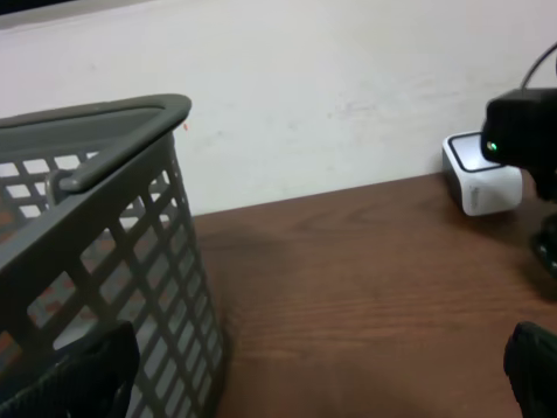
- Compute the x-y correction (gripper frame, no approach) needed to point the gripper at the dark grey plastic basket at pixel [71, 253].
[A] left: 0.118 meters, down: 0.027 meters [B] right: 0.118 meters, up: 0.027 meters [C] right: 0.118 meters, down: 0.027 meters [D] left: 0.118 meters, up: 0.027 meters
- [A] left: 0.118 meters, down: 0.027 meters
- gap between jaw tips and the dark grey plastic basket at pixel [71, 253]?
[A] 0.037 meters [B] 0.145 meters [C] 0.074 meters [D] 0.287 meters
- [B] 0.145 meters
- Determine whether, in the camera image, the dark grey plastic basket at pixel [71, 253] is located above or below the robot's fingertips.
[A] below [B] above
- [B] above
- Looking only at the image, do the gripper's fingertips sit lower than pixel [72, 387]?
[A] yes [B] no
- [B] no
